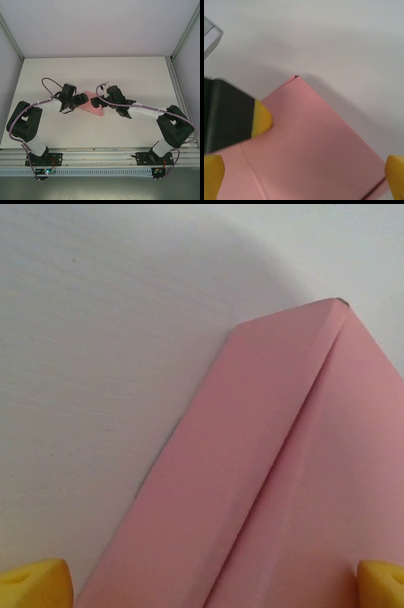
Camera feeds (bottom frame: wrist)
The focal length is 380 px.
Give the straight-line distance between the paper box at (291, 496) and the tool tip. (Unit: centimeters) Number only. 2.8
